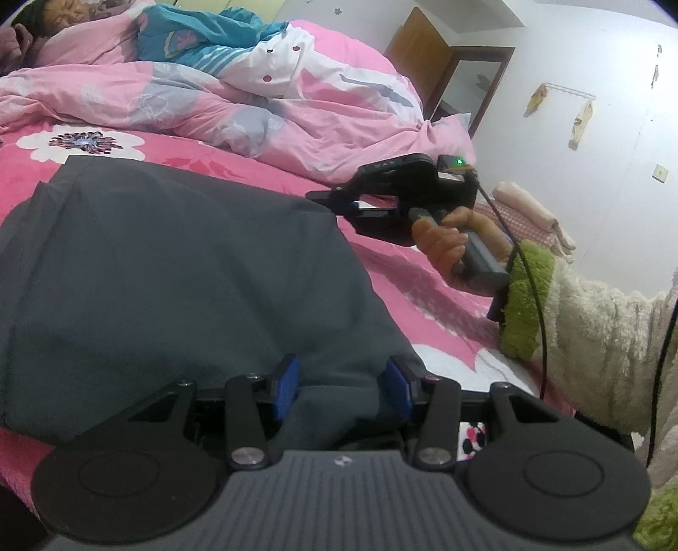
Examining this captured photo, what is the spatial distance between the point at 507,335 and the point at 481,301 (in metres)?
0.15

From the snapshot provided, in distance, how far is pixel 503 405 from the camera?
0.07 meters

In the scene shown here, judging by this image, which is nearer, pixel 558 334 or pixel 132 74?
pixel 558 334

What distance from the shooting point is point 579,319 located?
0.23 meters

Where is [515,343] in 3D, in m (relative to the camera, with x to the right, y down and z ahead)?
(0.175, 0.056, 0.281)

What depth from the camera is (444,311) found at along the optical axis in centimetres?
32.5

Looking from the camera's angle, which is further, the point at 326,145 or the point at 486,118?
the point at 486,118

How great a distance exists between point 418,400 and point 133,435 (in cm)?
8.5

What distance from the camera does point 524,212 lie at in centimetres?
73.4

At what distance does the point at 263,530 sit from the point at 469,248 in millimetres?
281

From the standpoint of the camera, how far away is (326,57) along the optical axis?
707 millimetres

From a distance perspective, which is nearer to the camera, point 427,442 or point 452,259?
point 427,442

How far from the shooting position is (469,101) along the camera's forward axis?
7.509ft

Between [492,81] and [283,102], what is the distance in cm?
213.4

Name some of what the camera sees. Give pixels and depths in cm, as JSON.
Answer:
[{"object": "fuzzy cream sleeve", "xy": [593, 338], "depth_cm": 21.4}, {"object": "pink floral bedspread", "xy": [429, 293], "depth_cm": 35.2}]

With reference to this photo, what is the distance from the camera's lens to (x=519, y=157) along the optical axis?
1.69 meters

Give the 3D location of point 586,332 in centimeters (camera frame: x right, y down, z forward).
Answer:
(22.1, 3.9, 21.9)

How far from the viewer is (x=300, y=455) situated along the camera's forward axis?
61 mm
